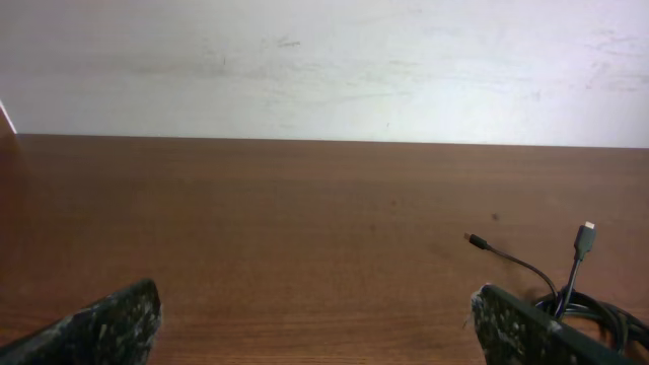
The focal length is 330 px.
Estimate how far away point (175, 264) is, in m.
0.333
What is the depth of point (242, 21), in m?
0.524
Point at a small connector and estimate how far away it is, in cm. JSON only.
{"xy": [584, 239], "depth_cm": 30.0}
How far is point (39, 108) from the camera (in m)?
0.590
